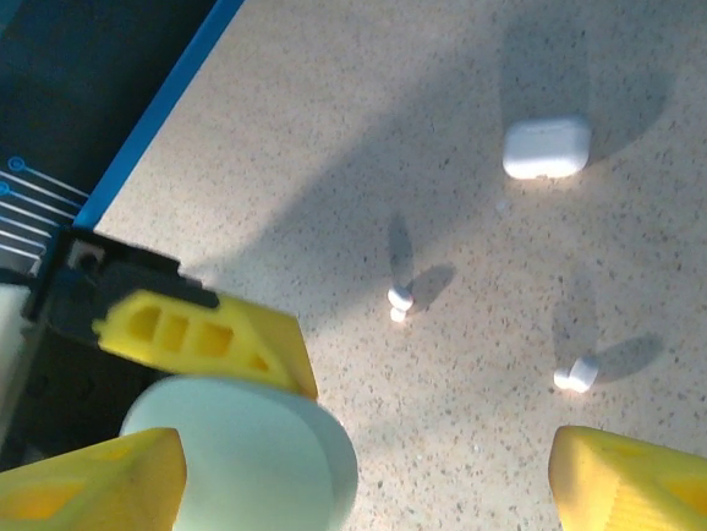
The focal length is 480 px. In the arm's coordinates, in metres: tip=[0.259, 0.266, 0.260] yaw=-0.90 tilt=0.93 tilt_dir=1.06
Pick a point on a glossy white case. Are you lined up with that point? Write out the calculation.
Glossy white case: pixel (547, 146)
Going straight down, the gripper lands at: (547, 458)
Offset right in the image ~ 0.033 m
Offset up in the image ~ 0.205 m
Image right, in the arm's axes = (cos(yaw), sin(yaw)) = (cos(-0.90), sin(-0.90)) = (0.622, -0.783)
Image up, in the arm's axes = (-sin(yaw), cos(yaw)) = (0.783, 0.622)
Move = offset right * image right + offset up * image up = 0.033 * (0.622, -0.783) + 0.205 * (0.783, 0.622) = (0.181, 0.102) m
Target = tip + move = (0.259, 0.266) + (0.181, 0.102) = (0.440, 0.368) m
Length of the move = sqrt(0.181**2 + 0.102**2) = 0.208 m
Lined up (within 0.02 m)? 0.208 >= 0.02, so no
